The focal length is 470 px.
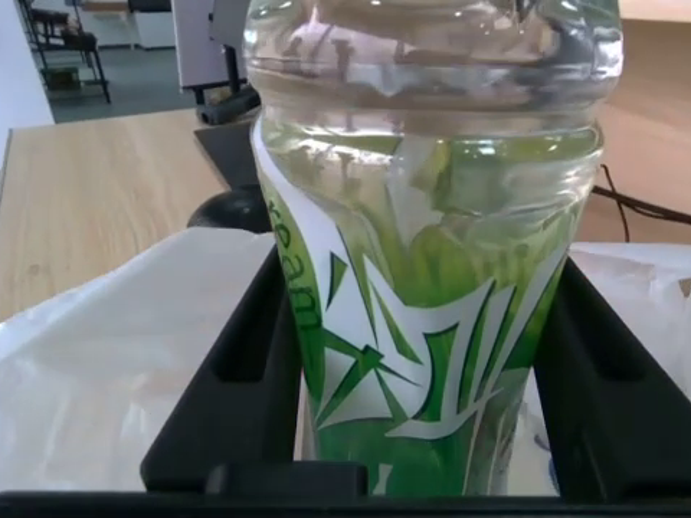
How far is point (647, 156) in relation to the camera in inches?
15.47

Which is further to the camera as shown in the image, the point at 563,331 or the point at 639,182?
the point at 639,182

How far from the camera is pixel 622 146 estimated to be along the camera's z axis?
0.41 meters

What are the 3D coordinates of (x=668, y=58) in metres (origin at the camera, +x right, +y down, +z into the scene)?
(0.264, -0.165, 0.362)

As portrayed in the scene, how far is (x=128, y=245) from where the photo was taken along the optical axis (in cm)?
43.3

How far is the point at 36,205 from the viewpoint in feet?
1.66

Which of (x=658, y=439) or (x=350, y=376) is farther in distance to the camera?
(x=350, y=376)

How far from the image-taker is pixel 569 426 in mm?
80

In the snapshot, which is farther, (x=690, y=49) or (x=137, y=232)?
(x=137, y=232)

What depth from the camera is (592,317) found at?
0.09 metres

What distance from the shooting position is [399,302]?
76 mm

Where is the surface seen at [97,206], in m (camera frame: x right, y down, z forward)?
(-0.255, -0.054, 0.503)

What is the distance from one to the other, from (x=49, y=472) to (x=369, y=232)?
23.6 centimetres

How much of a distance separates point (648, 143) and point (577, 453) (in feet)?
1.35

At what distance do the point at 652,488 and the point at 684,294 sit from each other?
18.1cm

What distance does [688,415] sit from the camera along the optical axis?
0.07m

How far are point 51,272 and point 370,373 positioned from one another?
390 millimetres

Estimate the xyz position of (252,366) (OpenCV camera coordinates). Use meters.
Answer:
(-0.017, 0.020, 0.087)

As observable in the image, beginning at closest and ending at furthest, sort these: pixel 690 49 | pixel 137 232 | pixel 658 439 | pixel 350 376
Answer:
pixel 658 439 < pixel 350 376 < pixel 690 49 < pixel 137 232

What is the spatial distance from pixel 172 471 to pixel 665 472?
6.7cm

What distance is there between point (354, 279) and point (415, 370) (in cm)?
1.9

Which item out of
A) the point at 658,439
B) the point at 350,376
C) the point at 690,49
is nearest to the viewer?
the point at 658,439

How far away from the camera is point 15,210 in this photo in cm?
49.5
